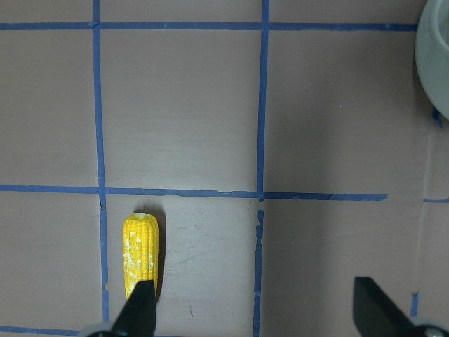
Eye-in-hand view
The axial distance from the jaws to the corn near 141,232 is 28.4 cm.
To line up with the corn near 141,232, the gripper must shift left.
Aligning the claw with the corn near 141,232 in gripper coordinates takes 13.2 cm to the left and 6.1 cm down.
